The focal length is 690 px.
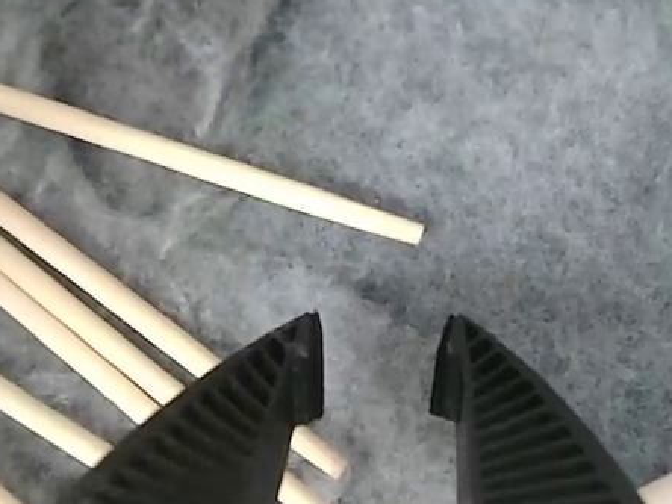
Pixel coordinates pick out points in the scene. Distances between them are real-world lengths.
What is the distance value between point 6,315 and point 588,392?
0.411 ft

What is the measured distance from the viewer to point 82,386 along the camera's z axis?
15.2 centimetres

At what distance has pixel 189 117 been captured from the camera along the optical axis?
0.15m

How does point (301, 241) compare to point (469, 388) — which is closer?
point (469, 388)

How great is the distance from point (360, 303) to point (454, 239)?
0.02 m

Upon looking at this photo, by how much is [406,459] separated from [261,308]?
0.144 feet

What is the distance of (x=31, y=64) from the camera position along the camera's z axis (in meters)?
0.15

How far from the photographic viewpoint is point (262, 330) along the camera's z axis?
0.15m

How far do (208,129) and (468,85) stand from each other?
0.186 feet

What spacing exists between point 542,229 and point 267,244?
5.8cm

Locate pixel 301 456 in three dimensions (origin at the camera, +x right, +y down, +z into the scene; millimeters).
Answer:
(-7, 43, 147)

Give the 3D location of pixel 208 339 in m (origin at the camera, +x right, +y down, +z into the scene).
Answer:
(-0.027, 0.019, 0.149)

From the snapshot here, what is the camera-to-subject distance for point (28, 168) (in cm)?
15.3

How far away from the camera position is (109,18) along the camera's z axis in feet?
0.49

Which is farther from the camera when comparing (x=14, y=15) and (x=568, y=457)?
(x=14, y=15)

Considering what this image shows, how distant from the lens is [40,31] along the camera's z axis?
0.15 meters

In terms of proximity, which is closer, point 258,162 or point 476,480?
point 476,480

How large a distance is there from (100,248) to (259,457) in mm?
74

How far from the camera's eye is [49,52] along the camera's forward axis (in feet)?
0.50

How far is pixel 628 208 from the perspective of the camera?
14.0cm

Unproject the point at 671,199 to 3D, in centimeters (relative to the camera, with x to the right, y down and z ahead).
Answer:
(6.9, -1.1, 14.0)
